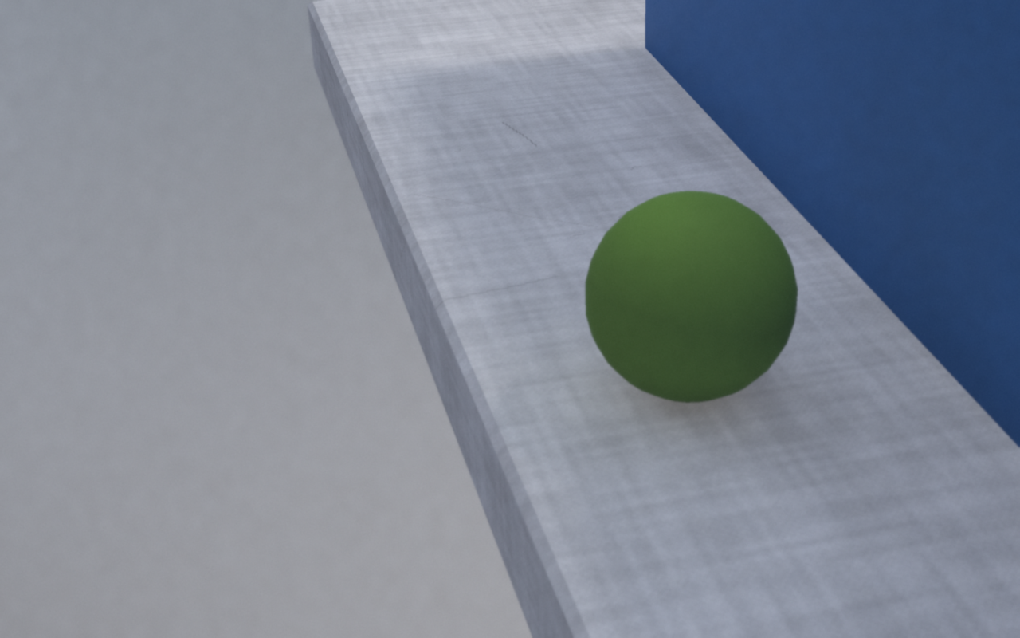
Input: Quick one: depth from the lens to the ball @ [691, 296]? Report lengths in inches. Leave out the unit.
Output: 10.2
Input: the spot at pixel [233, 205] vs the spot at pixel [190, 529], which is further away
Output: spot at pixel [233, 205]
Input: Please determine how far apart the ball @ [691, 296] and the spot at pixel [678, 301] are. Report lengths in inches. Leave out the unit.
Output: 0.1
